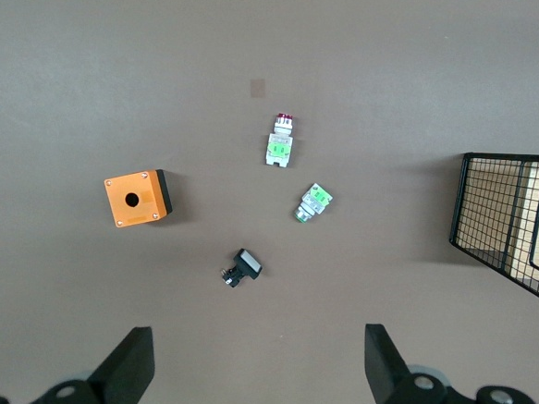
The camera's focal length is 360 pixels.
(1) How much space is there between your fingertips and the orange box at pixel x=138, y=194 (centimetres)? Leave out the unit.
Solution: 44.5
